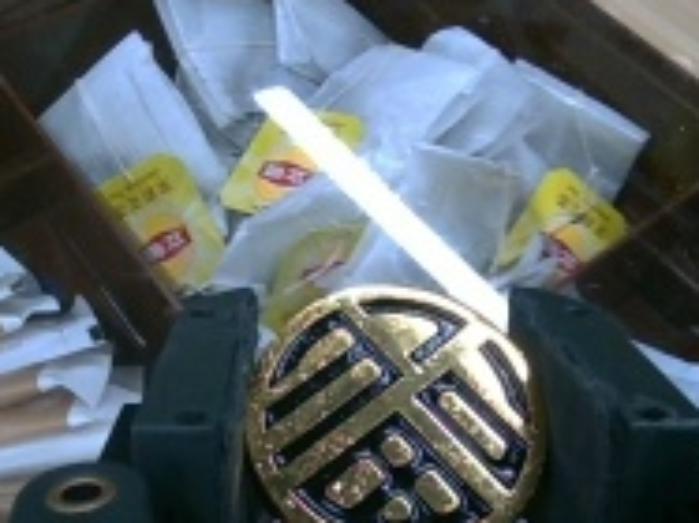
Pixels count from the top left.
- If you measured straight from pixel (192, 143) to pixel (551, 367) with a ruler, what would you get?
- Estimated: 12.7 centimetres.
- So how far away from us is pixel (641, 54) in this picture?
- That's 20.2 centimetres.
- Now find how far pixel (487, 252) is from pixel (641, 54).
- About 6.3 centimetres, straight-line.
